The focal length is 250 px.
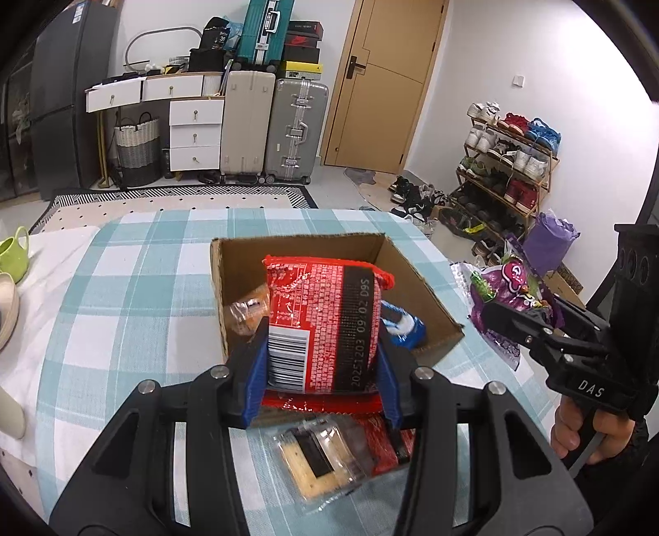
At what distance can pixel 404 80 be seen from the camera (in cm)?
190.8

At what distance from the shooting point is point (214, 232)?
42.5 centimetres

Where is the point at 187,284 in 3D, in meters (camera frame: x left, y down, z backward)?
(0.188, 0.035, -0.320)

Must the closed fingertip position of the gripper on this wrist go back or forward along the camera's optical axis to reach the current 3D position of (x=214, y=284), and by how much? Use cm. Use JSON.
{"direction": "forward", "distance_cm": 7.5}

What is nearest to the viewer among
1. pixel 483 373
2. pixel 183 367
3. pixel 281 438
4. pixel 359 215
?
pixel 281 438

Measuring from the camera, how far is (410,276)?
0.270 meters

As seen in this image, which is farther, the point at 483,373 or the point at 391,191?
the point at 391,191

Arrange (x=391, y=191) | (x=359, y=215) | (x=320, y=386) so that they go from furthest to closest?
(x=391, y=191) → (x=359, y=215) → (x=320, y=386)

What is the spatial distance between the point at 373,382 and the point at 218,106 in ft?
5.481

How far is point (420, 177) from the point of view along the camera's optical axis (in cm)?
242.4

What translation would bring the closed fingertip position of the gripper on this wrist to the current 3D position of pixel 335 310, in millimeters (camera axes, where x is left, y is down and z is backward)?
(-5, -15, 35)

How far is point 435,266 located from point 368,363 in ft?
1.451

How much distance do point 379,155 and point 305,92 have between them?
1254mm

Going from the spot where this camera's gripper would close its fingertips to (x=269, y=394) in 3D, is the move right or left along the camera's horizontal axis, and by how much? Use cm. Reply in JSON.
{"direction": "left", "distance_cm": 2.3}

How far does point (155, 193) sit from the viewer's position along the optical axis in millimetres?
1340

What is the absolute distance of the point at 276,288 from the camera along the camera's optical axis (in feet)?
0.332

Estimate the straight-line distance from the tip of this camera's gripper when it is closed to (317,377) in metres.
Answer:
0.041

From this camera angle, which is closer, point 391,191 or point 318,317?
point 318,317

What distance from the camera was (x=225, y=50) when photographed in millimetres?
1106

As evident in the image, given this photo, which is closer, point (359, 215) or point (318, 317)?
point (318, 317)

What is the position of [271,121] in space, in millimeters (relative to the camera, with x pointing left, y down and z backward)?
(327, -886, -1449)

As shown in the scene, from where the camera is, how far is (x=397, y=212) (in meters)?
1.657

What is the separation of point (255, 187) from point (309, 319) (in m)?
1.675

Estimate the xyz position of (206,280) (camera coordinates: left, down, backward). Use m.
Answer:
(0.165, 0.030, -0.336)

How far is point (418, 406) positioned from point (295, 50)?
1870mm

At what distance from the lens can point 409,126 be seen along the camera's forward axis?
227.5 cm

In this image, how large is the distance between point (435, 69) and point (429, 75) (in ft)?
0.343
